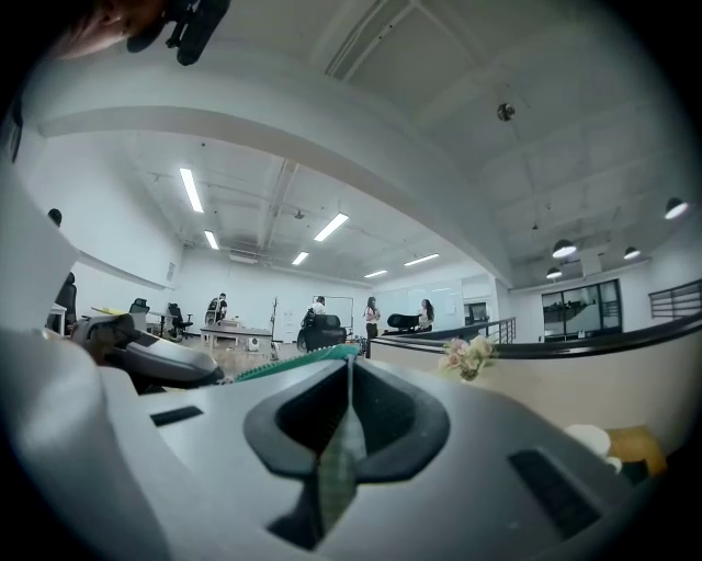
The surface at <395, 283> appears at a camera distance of 5.83m.
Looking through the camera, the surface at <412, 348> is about 0.70m away.
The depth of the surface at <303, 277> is 5.86m.
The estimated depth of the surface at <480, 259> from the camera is 2.53m.
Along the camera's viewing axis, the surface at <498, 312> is 3.50m out.
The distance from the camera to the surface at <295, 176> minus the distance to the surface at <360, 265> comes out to -3.18m.
